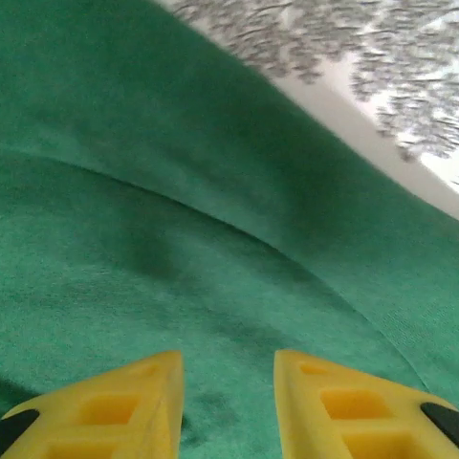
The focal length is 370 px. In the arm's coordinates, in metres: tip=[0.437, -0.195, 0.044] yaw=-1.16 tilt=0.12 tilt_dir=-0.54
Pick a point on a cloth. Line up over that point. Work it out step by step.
Cloth: pixel (153, 240)
Where the gripper would land: (221, 317)
Error right in the picture ≈ -0.018 m
Error up in the picture ≈ 0.026 m
Picture right, in the arm's axes = (cos(yaw), sin(yaw)) = (cos(-1.16), sin(-1.16)) = (0.399, -0.917)
Picture up, in the arm's axes = (-sin(yaw), cos(yaw)) = (0.917, 0.399)
Move = error right * picture right + error up * picture up = -0.018 * (0.399, -0.917) + 0.026 * (0.917, 0.399) = (0.017, 0.027) m
Target = tip + move = (0.437, -0.195) + (0.017, 0.027) = (0.454, -0.168) m
Distance to move = sqrt(0.017^2 + 0.027^2) = 0.032 m
Lined up before moving (within 0.02 m)? 0.032 >= 0.02, so no
